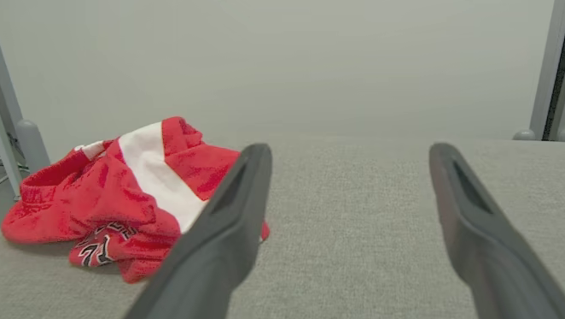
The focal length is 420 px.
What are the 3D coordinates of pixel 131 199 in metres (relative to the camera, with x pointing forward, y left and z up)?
(0.306, 0.101, -0.027)

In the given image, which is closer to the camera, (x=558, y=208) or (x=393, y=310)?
(x=393, y=310)

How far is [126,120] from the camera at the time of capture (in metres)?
0.939

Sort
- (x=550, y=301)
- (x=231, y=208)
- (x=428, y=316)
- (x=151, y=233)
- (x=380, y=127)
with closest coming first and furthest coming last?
(x=550, y=301) → (x=231, y=208) → (x=428, y=316) → (x=151, y=233) → (x=380, y=127)

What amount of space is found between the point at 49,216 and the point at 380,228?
0.250m

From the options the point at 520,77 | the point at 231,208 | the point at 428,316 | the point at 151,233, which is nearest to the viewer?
the point at 231,208

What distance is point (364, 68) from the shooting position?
0.748 metres

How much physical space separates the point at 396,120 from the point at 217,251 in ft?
2.434

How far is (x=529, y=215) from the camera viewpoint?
0.992ft

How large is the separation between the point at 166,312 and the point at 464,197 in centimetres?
5.9

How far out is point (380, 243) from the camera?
298 mm

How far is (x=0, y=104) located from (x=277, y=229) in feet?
3.073

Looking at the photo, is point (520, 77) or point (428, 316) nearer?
point (428, 316)

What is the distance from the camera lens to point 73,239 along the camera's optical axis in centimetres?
35.2

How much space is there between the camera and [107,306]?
28.3cm

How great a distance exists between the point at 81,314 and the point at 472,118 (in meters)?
0.686

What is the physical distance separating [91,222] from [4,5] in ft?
2.563

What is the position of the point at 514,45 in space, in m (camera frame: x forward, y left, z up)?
(0.655, -0.403, 0.202)

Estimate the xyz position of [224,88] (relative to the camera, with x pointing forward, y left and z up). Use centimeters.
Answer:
(84.3, 11.0, 14.1)

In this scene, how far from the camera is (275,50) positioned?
0.780m

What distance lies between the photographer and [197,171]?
336 mm

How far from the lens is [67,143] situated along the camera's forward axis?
1.007 metres

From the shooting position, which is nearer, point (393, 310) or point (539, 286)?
point (539, 286)
